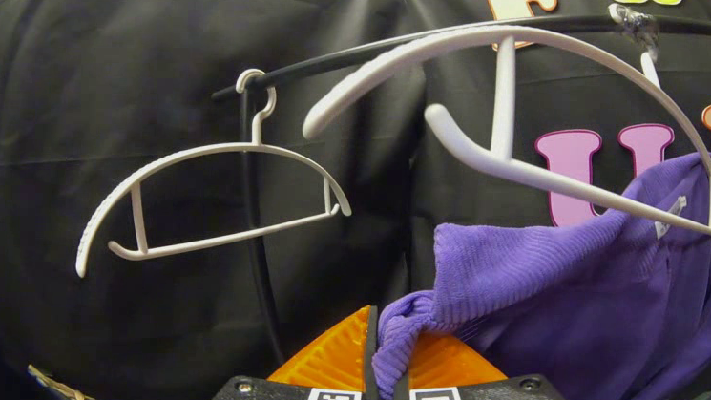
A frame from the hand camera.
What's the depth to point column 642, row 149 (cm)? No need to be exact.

~38 centimeters

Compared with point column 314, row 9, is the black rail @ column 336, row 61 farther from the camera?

nope

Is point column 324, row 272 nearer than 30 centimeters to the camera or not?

nope

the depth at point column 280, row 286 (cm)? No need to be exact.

~51 centimeters

